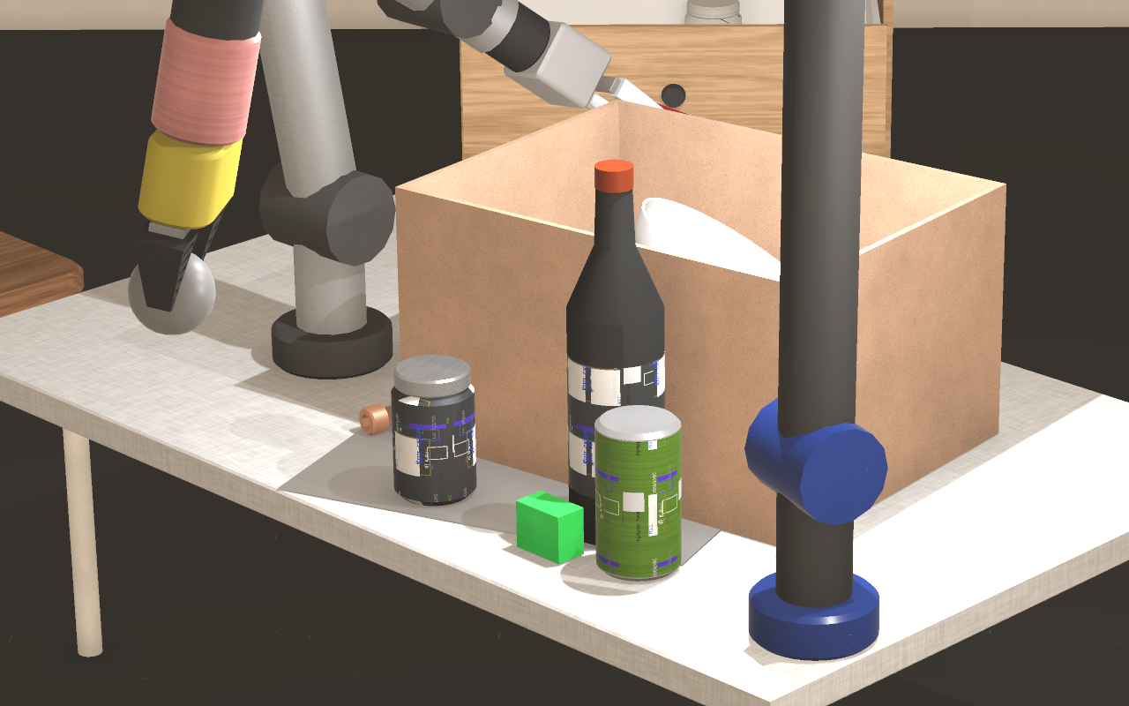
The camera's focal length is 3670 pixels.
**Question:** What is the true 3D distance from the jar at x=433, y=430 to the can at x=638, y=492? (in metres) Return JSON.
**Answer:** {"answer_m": 0.22}

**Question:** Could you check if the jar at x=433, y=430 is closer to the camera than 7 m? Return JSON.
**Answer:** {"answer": true}

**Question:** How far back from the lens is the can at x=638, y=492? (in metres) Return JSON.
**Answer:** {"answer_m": 2.77}

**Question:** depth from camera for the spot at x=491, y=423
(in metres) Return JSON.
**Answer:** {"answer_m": 3.02}

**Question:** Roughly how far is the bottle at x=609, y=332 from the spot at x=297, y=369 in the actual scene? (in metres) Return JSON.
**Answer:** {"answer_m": 0.49}

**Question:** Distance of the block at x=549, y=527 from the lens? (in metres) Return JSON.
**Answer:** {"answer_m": 2.83}

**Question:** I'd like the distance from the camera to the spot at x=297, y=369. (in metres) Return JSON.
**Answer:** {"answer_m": 3.21}

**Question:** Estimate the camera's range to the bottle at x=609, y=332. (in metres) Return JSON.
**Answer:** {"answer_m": 2.80}

